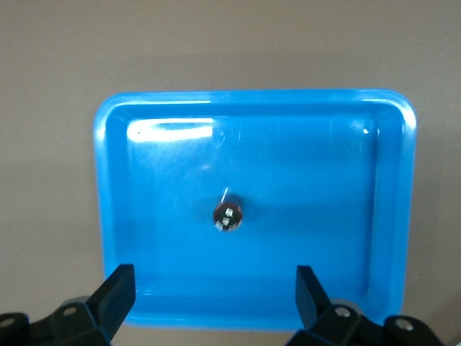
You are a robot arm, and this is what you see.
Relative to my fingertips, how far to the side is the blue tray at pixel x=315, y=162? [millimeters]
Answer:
104 millimeters to the right
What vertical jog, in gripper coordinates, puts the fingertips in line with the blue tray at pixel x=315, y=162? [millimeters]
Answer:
64 millimeters up
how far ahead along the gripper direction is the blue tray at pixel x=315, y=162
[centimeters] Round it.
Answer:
16 centimeters
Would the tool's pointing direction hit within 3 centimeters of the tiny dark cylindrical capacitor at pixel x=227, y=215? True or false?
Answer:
true
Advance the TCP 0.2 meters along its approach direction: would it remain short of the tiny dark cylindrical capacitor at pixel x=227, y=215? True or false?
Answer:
false
